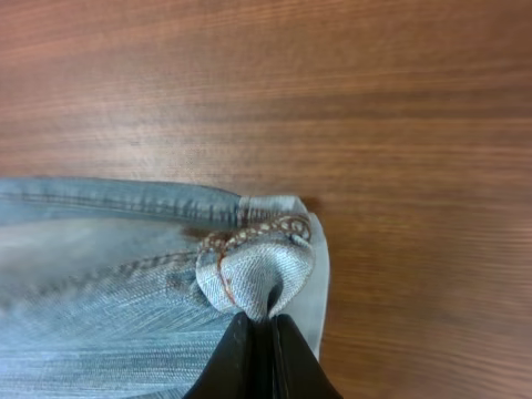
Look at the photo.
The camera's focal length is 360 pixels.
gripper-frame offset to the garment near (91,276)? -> left: 11.4 cm / down: 6.9 cm / forward: 11.4 cm
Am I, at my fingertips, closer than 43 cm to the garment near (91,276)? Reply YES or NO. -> YES
